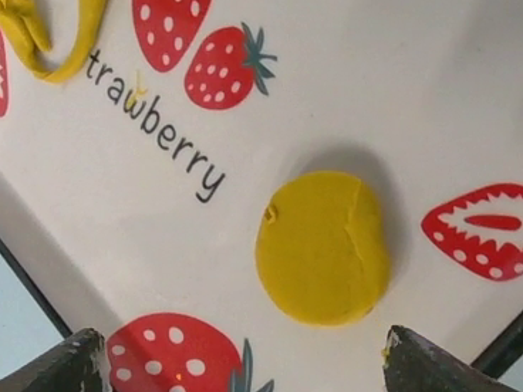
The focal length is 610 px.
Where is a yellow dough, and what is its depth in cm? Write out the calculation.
Pixel: (323, 260)
Edge pixels: (323, 172), (323, 325)
Size in the image = 325 - 172 = 153 px
True size: about 5.3 cm
Distance from the camera = focal length * true size / size in the image = 610 * 5.3 / 153 = 21.1 cm
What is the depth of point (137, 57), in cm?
27.0
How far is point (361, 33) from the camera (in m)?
0.211
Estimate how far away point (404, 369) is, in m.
0.130
